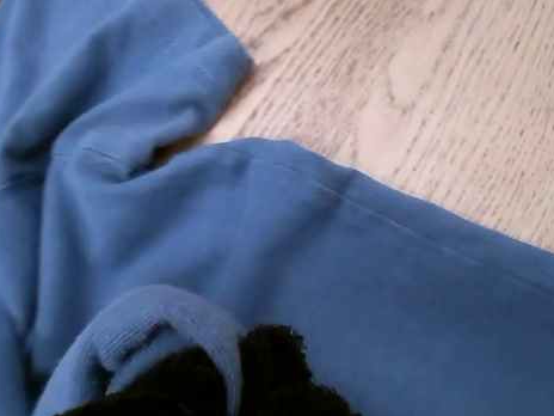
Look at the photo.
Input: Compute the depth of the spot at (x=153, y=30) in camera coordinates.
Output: approximately 17.4 cm
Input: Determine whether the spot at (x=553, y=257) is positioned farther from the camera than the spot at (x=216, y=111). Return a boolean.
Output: false
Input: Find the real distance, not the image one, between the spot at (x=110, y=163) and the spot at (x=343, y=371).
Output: approximately 11.3 cm
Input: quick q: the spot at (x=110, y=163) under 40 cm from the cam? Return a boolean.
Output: true
